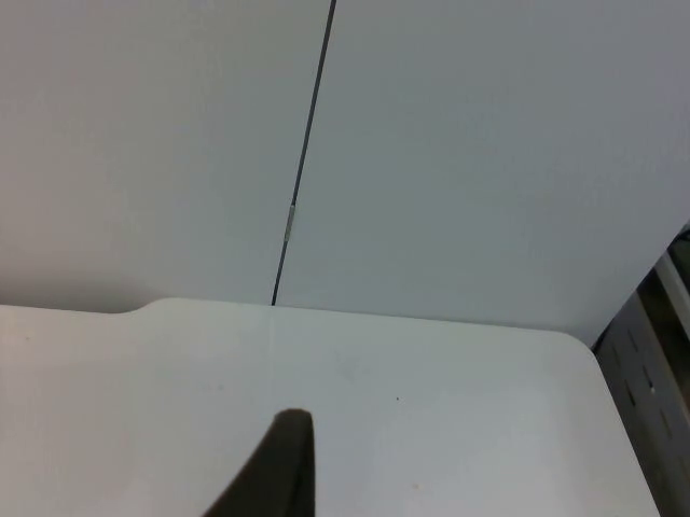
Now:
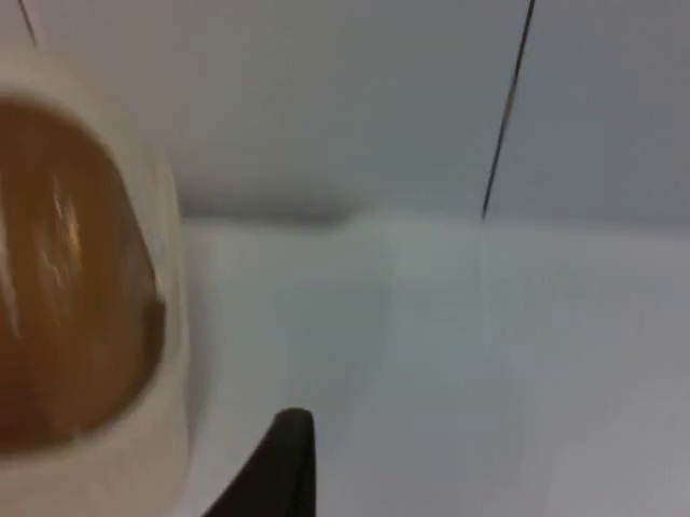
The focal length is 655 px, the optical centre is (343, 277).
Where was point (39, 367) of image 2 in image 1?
out of view
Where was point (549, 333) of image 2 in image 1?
[324, 409]
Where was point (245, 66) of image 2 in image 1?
[37, 156]
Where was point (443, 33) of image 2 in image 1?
[231, 148]
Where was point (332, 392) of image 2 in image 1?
[115, 476]
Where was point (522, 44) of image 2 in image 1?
[301, 162]
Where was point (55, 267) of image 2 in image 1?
out of view
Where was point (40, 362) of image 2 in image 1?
out of view
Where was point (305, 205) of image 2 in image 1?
[103, 280]
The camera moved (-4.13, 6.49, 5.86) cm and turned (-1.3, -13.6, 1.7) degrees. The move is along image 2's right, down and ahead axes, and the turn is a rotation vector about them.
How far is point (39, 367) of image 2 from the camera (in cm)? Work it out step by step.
Same point in image 1: out of view, so can't triangulate
Estimated depth ≈ 33.9 cm
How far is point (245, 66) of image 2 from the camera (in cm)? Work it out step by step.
Same point in image 1: (37, 156)
Lens distortion: small
Without the rotation = (37, 156) rotated by (1.3, 13.6, -1.7) degrees = (206, 157)
Shift in y = 157 - 66 = 91 px
Pixels from centre = 157 - 277 = -120 px
Depth = (focal length × move down - pixels from centre × move ahead) / shift = (655 × 6.49 - (-120) × 5.86) / 91 = (4250.95 - (-703.2)) / 91 = 4954.15 / 91 = 54.4 cm
